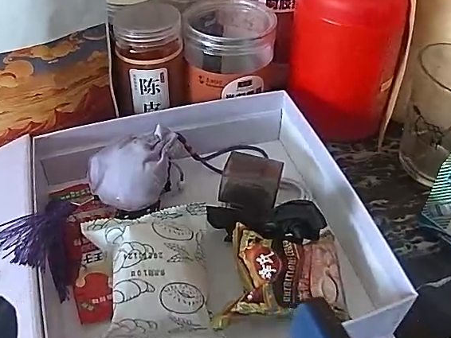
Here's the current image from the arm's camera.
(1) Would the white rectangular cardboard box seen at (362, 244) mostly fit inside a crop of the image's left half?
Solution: No
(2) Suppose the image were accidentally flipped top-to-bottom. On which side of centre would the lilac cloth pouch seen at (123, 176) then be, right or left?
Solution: Left
